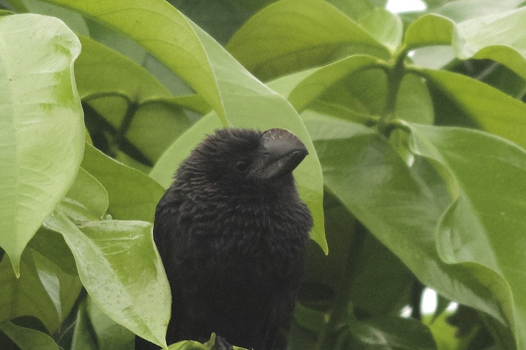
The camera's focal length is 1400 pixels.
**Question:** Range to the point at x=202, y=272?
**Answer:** 116.3 cm

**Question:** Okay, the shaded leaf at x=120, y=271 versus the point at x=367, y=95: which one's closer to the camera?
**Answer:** the shaded leaf at x=120, y=271

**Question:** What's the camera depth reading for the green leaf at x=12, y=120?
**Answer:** 84.6 cm

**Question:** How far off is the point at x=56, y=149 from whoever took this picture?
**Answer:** 83.5 cm

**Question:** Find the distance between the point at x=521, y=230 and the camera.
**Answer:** 110.0 cm

